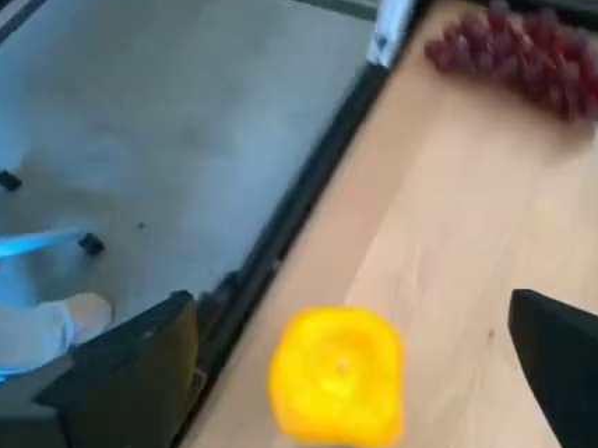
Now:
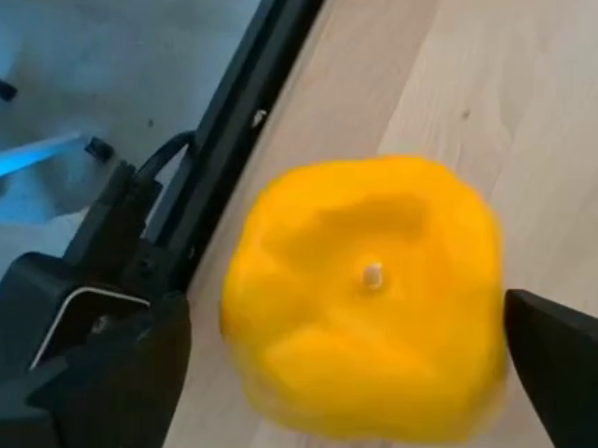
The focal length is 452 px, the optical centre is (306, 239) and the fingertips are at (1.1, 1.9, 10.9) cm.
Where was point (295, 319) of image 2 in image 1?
[305, 385]
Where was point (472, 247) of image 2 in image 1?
[392, 357]
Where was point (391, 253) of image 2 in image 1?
[357, 357]
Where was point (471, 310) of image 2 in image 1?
[386, 387]
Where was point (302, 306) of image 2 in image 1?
[309, 379]
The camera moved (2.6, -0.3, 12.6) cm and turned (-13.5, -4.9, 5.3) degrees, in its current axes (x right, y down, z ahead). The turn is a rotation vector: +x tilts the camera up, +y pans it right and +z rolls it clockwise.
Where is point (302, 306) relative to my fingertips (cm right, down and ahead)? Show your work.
Same point in image 1: (309, 379)
Lens distortion: small
Without the rotation = (309, 379) rotated by (13.5, 4.9, -5.3) degrees = (355, 266)
Shift in x = 355 - 302 = 53 px
Pixels from centre = 355 - 306 = 49 px
Depth = (focal length · move right - pixels from centre · move ahead) / shift = (452 · 2.6 - 49 · 12.6) / 53 = (1175.2 - 617.4) / 53 = 557.8 / 53 = 10.5 cm
Right of the camera = (x - centre x) · depth / focal length = (302 - 306) · 10.5 / 452 = -0.1 cm
Down from the camera = (y - centre y) · depth / focal length = (306 - 239) · 10.5 / 452 = 1.6 cm
Offset = (right, down, depth) - fingertips = (-0.1, 1.6, 10.5) - (1.1, 1.9, 10.9) = (-1.2, -0.3, -0.4) cm
Would the fingertips close on that exact spot? yes
